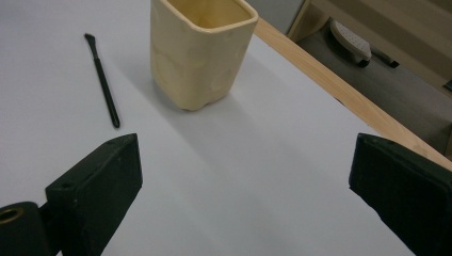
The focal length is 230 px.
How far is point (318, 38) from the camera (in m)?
1.745
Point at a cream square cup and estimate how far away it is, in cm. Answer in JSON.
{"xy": [202, 29], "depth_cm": 18.2}
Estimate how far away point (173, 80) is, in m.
0.239
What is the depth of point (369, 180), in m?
0.083
